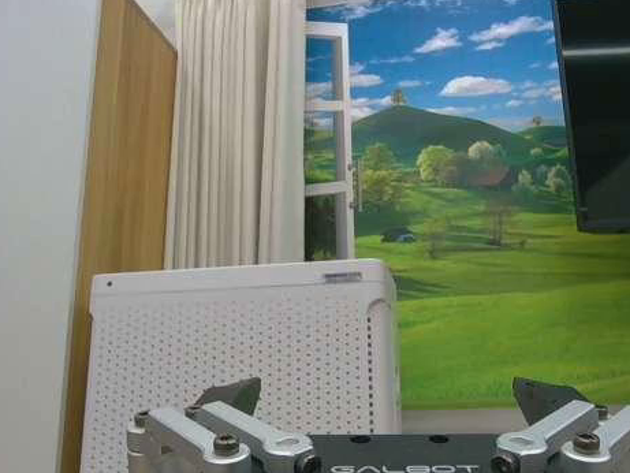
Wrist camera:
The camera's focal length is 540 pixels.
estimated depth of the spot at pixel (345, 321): 36.1 inches
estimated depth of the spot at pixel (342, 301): 36.5 inches
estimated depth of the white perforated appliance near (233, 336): 37.6 inches
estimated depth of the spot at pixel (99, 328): 40.3 inches
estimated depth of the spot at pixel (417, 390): 53.4 inches
